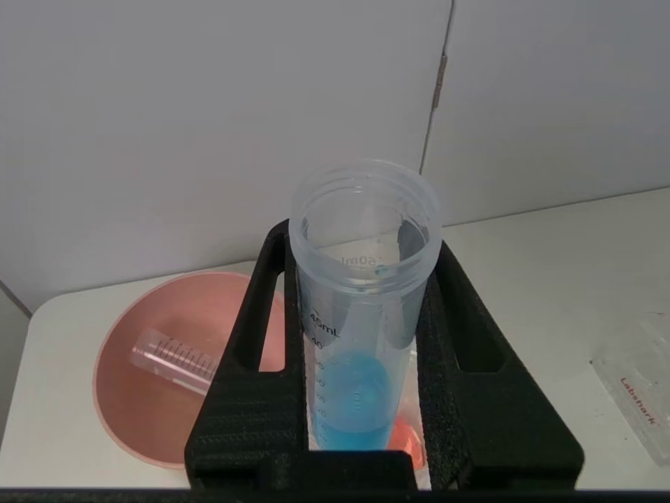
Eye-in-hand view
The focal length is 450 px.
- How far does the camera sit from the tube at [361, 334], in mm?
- Roughly 105 millimetres
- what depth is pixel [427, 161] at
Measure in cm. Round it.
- Roughly 42 centimetres
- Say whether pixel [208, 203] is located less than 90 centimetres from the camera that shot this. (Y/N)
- Y
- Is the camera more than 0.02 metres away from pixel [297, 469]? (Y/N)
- Y
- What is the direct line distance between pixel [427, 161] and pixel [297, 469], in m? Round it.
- Roughly 0.39 metres
